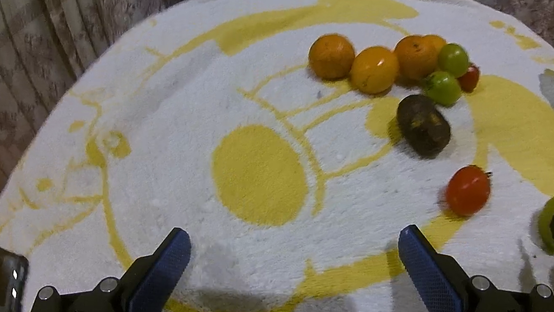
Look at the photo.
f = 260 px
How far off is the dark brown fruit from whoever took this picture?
It's about 140 millimetres away.
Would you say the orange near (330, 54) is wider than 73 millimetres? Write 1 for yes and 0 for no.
0
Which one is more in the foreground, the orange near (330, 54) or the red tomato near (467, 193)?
The red tomato.
